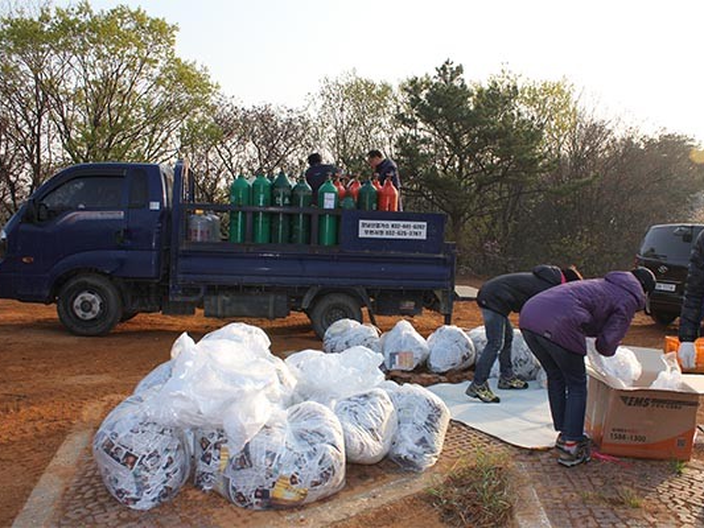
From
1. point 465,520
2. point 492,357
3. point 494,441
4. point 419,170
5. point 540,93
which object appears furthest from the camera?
point 540,93

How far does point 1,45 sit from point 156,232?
1416 cm

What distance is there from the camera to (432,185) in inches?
753

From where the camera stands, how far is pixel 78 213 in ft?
26.6

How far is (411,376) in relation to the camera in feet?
20.4

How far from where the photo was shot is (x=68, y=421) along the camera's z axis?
4.70 metres

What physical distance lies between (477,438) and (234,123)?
64.5 ft

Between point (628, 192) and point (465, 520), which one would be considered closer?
point (465, 520)

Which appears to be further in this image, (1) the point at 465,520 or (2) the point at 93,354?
(2) the point at 93,354

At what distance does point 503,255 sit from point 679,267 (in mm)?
11208

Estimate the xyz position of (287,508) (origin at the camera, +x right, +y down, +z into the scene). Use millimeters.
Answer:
(-333, 1260, 3276)

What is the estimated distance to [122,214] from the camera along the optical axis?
806 cm

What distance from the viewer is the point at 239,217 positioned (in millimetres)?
7739

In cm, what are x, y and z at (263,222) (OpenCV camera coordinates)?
(-108, -51, 781)

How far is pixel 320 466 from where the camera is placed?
10.8 ft

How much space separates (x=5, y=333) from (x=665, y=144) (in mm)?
19451

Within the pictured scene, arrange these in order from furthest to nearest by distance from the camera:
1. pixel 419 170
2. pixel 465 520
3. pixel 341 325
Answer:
1. pixel 419 170
2. pixel 341 325
3. pixel 465 520

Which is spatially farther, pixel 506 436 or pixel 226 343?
pixel 506 436

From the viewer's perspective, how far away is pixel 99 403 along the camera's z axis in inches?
205

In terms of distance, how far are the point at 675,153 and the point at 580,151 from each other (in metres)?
2.91

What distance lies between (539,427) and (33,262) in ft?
21.3

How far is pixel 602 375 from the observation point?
168 inches

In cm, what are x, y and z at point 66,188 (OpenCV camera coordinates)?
(-366, -97, 823)
